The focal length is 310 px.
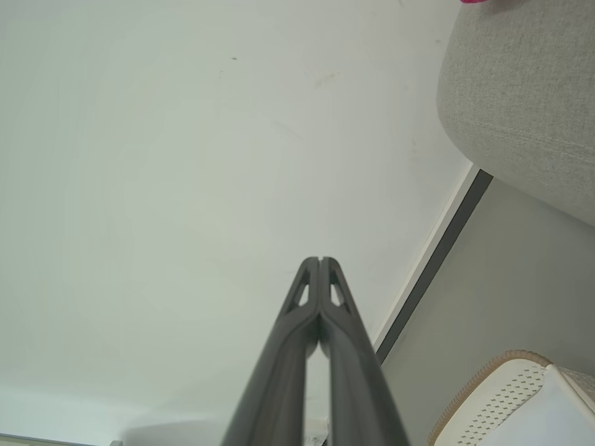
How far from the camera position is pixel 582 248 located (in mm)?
433

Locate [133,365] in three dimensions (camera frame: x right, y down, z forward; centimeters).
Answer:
(-46.0, 39.9, 85.2)

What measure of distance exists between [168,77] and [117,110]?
11.3 cm

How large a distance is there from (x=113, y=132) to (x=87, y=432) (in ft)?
3.26

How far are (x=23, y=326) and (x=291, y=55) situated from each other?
903 mm

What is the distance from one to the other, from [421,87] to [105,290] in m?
0.83

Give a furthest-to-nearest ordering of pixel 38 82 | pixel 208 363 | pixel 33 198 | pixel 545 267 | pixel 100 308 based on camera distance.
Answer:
pixel 208 363
pixel 100 308
pixel 33 198
pixel 38 82
pixel 545 267

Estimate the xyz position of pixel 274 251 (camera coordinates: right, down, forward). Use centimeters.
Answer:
(-5.5, 6.8, 72.4)

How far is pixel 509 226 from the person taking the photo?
58.7 centimetres

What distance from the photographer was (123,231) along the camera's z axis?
0.68m

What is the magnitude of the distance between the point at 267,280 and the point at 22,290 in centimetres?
57.2

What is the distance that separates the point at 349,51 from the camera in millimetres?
557

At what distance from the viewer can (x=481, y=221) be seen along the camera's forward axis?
0.67 metres

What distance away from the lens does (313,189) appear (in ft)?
2.18

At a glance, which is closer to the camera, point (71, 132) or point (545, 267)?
point (545, 267)

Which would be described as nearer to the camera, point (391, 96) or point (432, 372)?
point (391, 96)

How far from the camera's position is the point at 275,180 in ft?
2.14

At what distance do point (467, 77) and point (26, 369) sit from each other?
1199 mm

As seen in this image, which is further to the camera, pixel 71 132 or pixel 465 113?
pixel 71 132

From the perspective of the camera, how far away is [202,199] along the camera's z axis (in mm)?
663

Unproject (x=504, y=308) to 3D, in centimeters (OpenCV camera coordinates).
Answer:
(40.4, 16.7, 54.5)

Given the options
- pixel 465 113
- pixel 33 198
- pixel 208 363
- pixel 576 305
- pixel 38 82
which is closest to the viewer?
pixel 465 113

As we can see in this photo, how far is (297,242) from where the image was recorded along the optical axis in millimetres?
716
